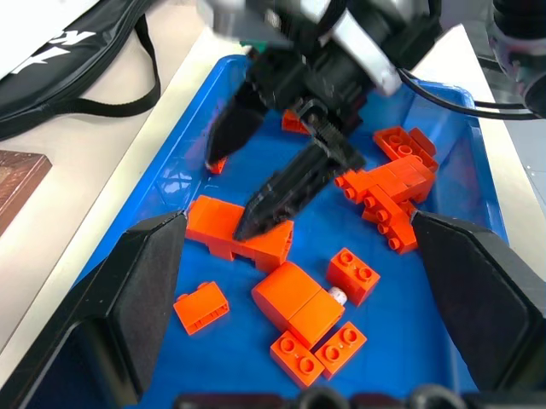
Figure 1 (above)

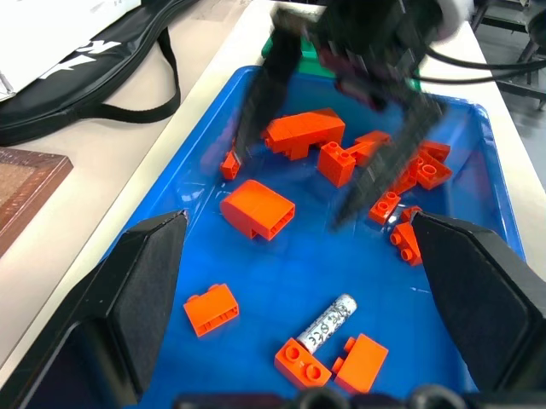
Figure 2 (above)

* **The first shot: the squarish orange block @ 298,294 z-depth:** 19.6 cm
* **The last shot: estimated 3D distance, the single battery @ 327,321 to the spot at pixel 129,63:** 36.9 cm
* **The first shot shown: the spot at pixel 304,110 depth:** 17.5 cm
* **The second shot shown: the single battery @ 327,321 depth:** 20.0 cm
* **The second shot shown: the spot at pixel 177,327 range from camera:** 20.9 cm
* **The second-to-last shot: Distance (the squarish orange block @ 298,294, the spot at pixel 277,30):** 13.8 cm
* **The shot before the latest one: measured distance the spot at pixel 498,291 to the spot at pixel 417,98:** 27.5 cm
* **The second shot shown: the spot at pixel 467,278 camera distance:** 7.5 cm
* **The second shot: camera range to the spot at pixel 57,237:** 25.6 cm
